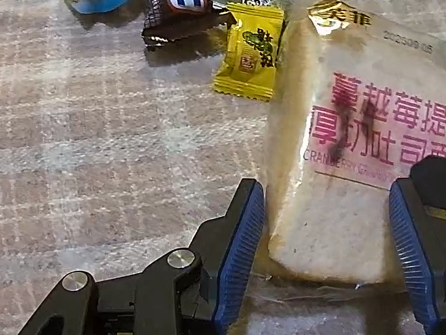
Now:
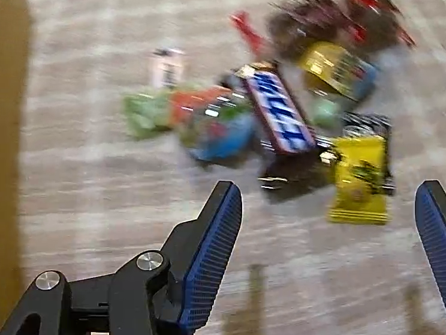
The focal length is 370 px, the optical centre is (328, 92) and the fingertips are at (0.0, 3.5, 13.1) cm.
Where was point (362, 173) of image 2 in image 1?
[256, 41]
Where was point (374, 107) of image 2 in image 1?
out of view
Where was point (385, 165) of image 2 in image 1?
[282, 37]
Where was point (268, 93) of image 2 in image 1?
out of view
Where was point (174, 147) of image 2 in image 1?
[58, 3]
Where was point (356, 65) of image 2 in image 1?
out of view
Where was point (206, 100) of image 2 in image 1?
out of view
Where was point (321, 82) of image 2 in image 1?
out of view
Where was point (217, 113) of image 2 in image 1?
out of view
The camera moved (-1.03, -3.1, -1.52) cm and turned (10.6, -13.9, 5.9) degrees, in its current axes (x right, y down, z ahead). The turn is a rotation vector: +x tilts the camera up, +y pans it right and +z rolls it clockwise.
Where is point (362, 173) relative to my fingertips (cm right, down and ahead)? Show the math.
In image 1: (256, 41)
Lens distortion: small
Without the rotation = (256, 41) rotated by (-10.6, 13.9, -5.9) degrees = (346, 113)
Disparity in y = 113 − 173 = -60 px
Pixels from centre = 113 − 92 = 21 px
Depth = (focal length × move down − pixels from centre × move ahead) / disparity = (370 × (-3.1) − 21 × (-1.52)) / (-60) = (-1147 − (-31.92)) / (-60) = -1115.08 / (-60) = 18.6 cm
Right of the camera = (x − centre x) × depth / focal length = (362 − 328) × 18.6 / 370 = 1.7 cm
Down from the camera = (y − centre y) × depth / focal length = (173 − 92) × 18.6 / 370 = 4.1 cm
From the fingertips = (right, down, depth) − fingertips = (1.7, 4.1, 18.6) − (0.0, 3.5, 13.1) = (1.7, 0.6, 5.5) cm
Would the fingertips close on that exact spot? no
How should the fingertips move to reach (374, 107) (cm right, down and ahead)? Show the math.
In image 1: out of view, so can't triangulate
Depth ≈ 22.7 cm
Right of the camera = (x − centre x) × depth / focal length = (374 − 328) × 22.7 / 370 = 2.8 cm
Down from the camera = (y − centre y) × depth / focal length = (107 − 92) × 22.7 / 370 = 0.9 cm
From the fingertips = (right, down, depth) − fingertips = (2.8, 0.9, 22.7) − (0.0, 3.5, 13.1) = (2.8, -2.6, 9.6) cm
Would the fingertips close on that exact spot? no
